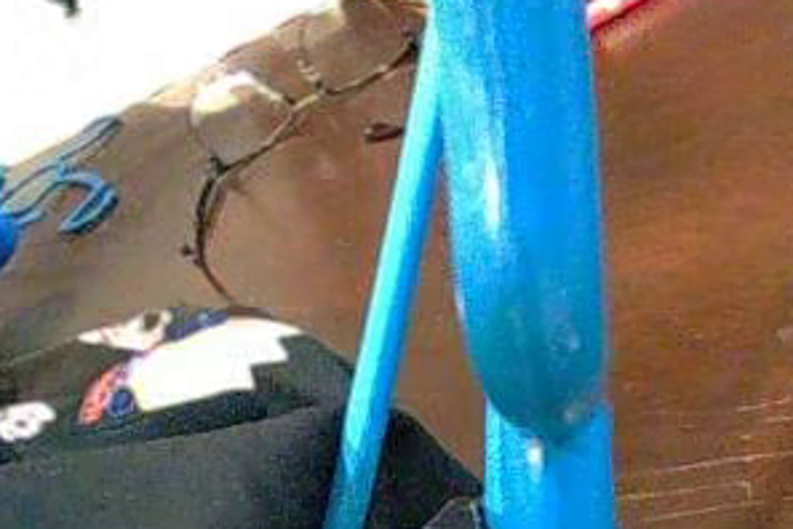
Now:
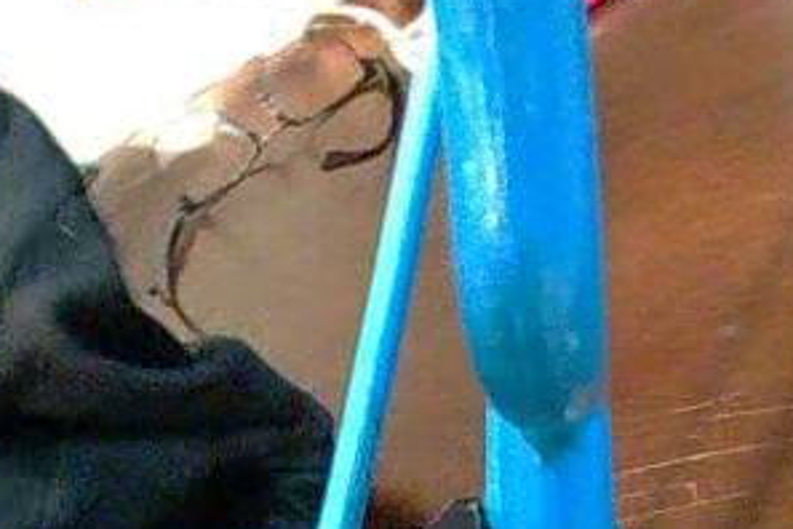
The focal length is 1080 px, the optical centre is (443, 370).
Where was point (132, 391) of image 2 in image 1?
moved
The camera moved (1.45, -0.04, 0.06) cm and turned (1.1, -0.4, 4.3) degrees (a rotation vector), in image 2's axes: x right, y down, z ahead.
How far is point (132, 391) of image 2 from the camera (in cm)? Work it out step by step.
In image 1: it moved, so can't triangulate
Depth ≈ 22.1 cm
